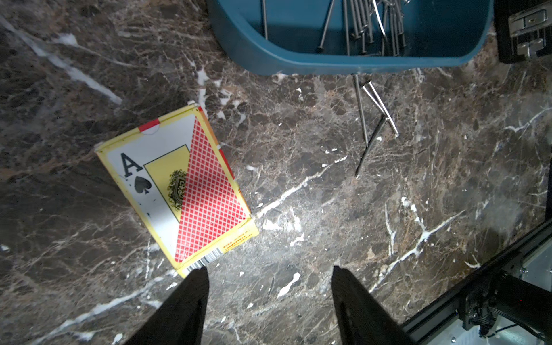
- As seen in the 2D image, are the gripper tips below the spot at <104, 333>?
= no
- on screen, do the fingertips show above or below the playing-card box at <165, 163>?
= below
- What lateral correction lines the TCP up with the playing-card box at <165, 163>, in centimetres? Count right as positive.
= -7.0
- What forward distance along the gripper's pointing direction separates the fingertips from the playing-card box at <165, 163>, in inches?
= 2.1
